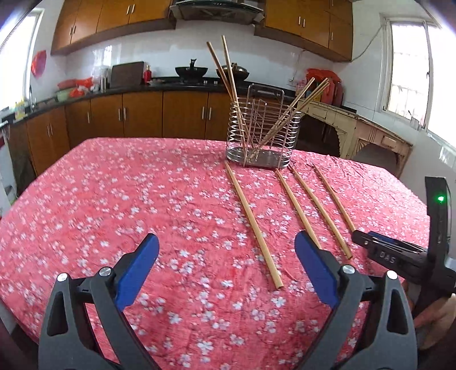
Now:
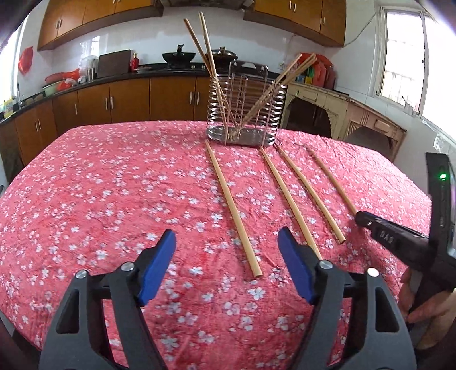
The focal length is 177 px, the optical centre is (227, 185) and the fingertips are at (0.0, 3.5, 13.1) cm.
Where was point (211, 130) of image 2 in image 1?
[230, 152]
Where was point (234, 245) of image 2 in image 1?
[258, 261]
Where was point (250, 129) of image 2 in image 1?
[265, 151]
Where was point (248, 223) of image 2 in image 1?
[270, 242]
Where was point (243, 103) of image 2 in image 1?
[262, 128]
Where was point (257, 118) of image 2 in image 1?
[272, 141]
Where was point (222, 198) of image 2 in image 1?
[245, 218]
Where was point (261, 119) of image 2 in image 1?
[277, 142]
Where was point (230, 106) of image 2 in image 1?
[249, 130]
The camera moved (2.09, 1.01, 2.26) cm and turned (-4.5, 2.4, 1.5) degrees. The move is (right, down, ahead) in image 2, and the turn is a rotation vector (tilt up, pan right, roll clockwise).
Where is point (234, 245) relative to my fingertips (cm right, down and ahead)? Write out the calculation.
Match in image 1: (258, 261)
Lens distortion: too large to triangulate
Estimated depth ≈ 15.6 cm
Right of the camera ≈ 0.6 cm
Down from the camera ≈ 5.6 cm
Offset = (right, down, depth) - fingertips = (0.6, 5.6, 15.6) - (0.0, 3.5, 13.1) = (0.6, 2.1, 2.5) cm
Between the fingers? no
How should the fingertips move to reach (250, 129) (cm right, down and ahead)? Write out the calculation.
Match in image 1: (265, 151)
Lens distortion: small
With the camera's turn undone = (265, 151) rotated by (4.5, -2.4, -1.5) degrees = (257, 136)
Shift in x = 257 - 250 = 7 px, too small to triangulate
Estimated depth ≈ 33.0 cm
Right of the camera ≈ 4.4 cm
Down from the camera ≈ -10.8 cm
Offset = (right, down, depth) - fingertips = (4.4, -10.8, 33.0) - (0.0, 3.5, 13.1) = (4.4, -14.3, 19.9) cm
Between the fingers? no
